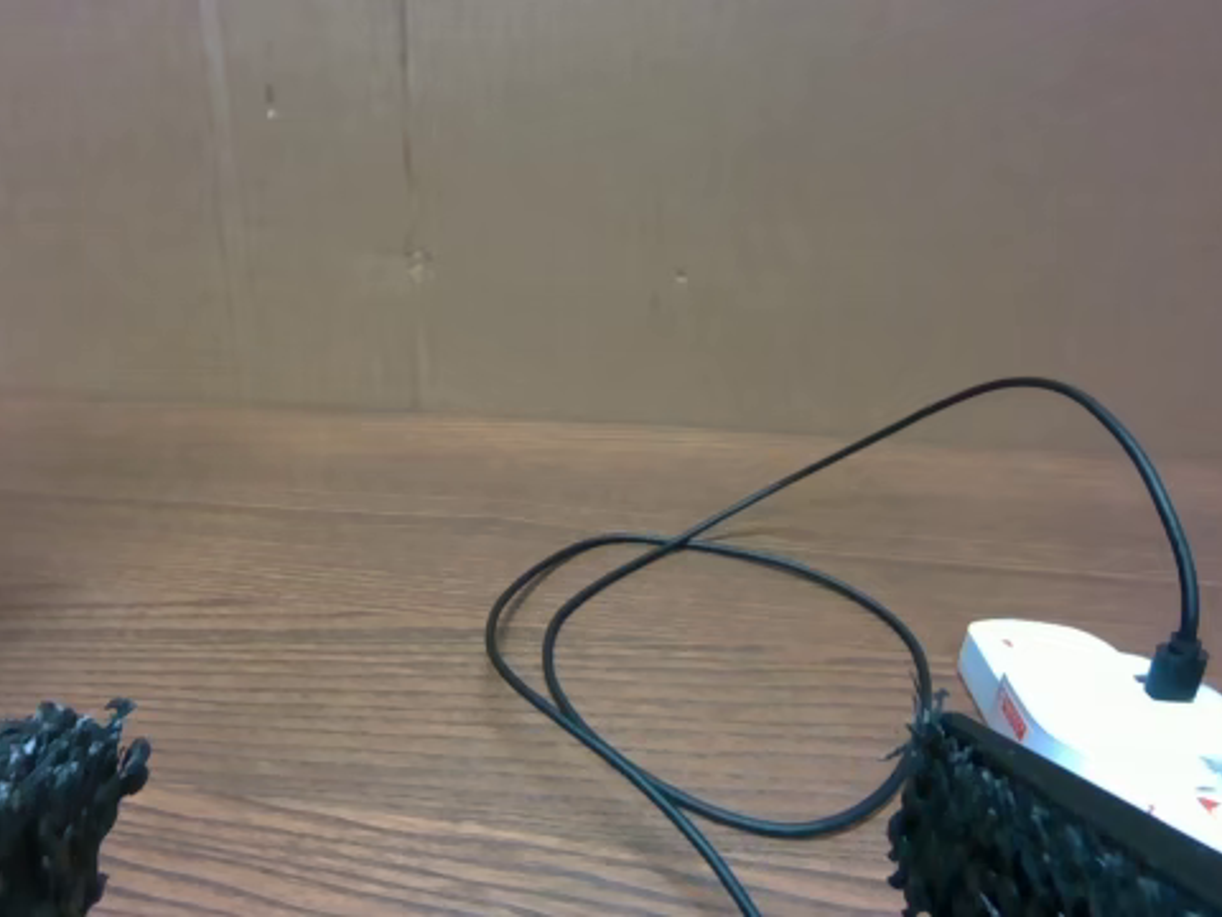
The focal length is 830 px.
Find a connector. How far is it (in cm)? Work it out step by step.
Pixel: (1177, 661)
Edge pixels: (1167, 698), (1188, 637)
Apparent span = √((1188 − 1167)² + (698 − 637)²) = 65 px
True span ≈ 2.2 cm
Depth = focal length × true span ÷ apparent span = 830 × 2.2 ÷ 65 = 28.1 cm
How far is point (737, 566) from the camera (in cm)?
46.0
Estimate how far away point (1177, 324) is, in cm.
54.0
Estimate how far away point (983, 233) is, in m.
0.535
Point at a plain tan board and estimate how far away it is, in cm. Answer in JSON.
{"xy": [798, 212], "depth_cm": 54.8}
